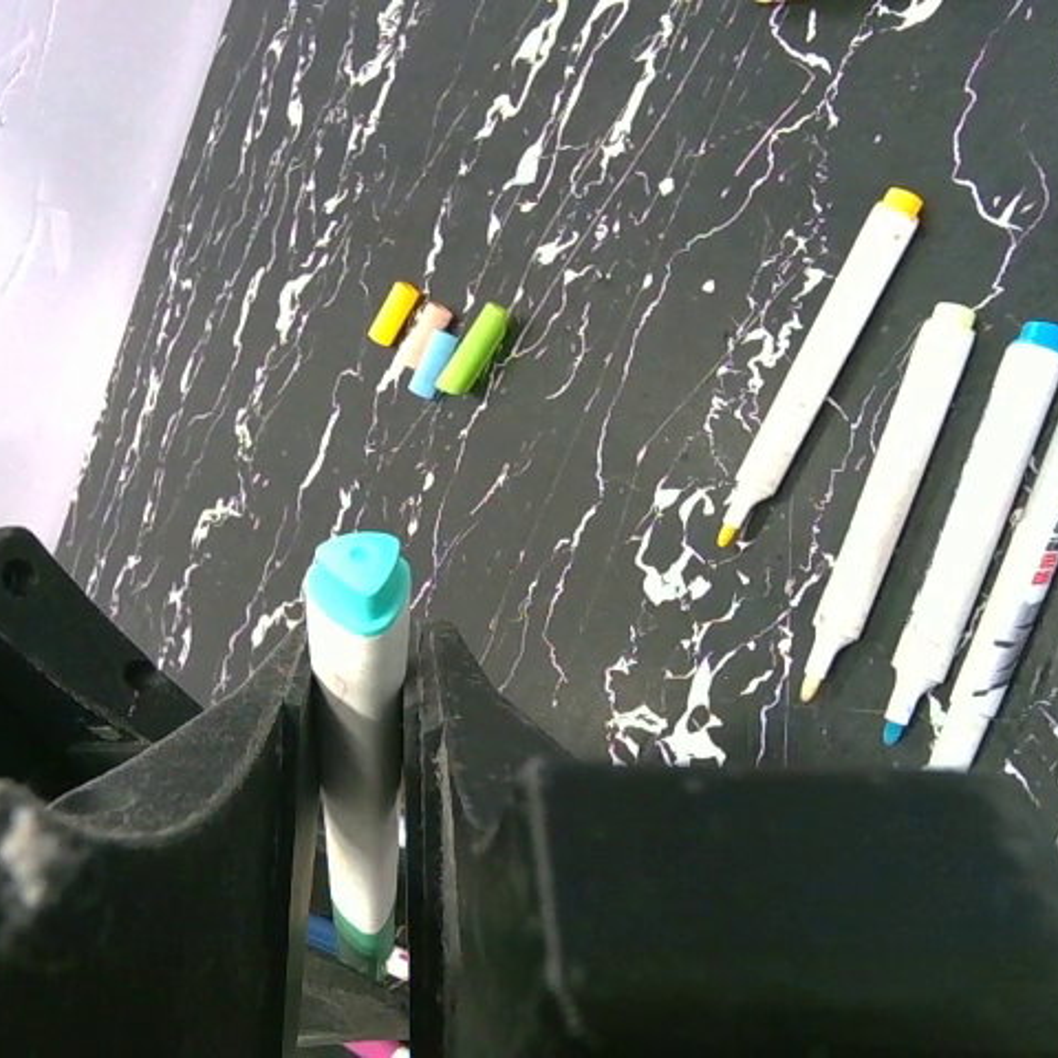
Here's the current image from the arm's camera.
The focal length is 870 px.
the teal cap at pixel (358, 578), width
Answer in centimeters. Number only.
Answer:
1.3
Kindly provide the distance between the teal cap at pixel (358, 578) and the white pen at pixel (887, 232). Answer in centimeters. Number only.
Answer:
21.3
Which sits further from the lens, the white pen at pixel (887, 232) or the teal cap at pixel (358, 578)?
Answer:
white pen
